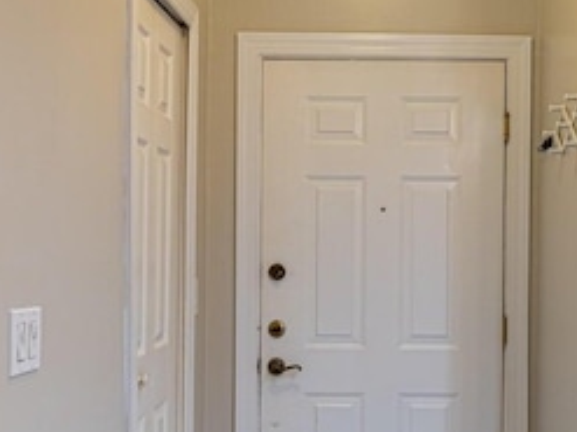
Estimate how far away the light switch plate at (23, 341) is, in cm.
138.9
